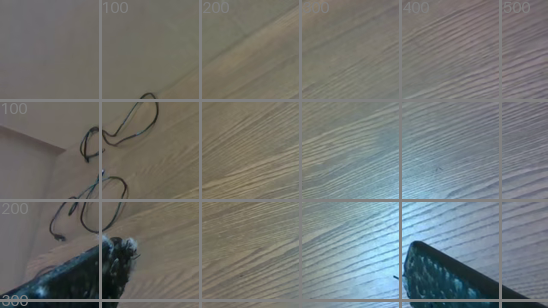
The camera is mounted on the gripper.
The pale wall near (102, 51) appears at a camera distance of 0.714 m.
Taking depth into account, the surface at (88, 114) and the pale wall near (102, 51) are 0.271 m apart.
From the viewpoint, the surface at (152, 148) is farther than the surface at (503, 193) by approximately 0.406 m.
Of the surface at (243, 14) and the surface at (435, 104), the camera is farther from the surface at (243, 14).
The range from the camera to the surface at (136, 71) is 0.781 m.
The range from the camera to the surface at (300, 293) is 0.417 m.
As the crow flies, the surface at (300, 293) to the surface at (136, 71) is 0.713 m.
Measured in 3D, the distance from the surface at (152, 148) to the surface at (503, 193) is 0.734 m.
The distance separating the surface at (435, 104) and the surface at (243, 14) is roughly 0.495 m.
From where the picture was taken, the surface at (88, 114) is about 0.891 m away.
